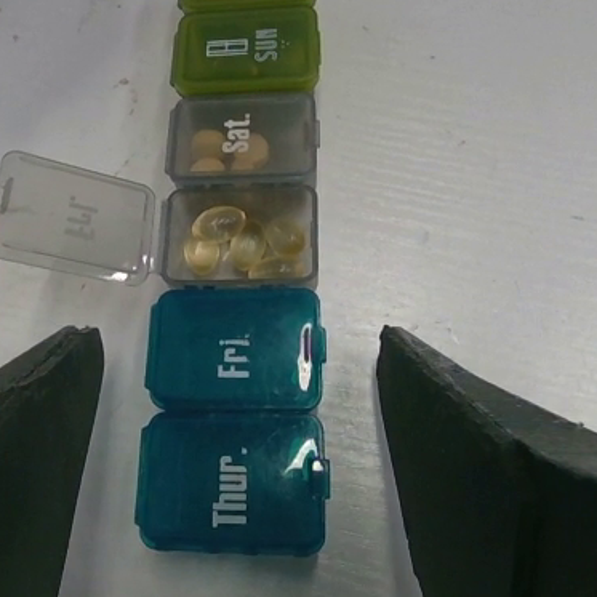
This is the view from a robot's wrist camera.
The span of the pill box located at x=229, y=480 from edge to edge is 3 centimeters.
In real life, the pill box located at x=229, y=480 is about 4 centimeters long.
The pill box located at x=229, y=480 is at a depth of 13 centimeters.
